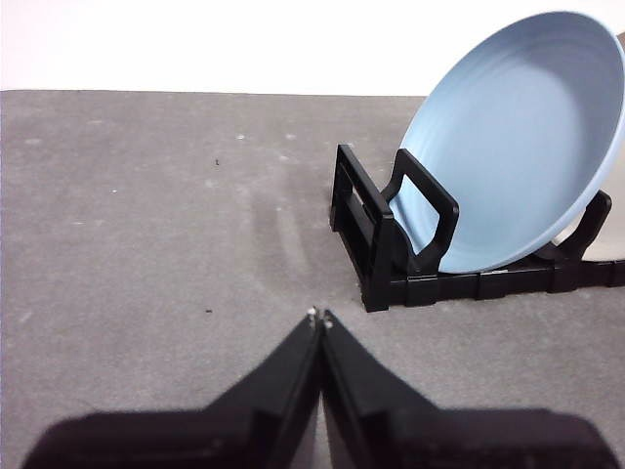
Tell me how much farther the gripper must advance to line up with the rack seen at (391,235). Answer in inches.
5.9 in
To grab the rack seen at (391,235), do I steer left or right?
right
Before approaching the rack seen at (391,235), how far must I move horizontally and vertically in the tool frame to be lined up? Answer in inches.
1.8 in right, 1.1 in down
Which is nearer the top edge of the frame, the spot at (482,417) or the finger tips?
the finger tips
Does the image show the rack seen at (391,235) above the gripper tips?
yes
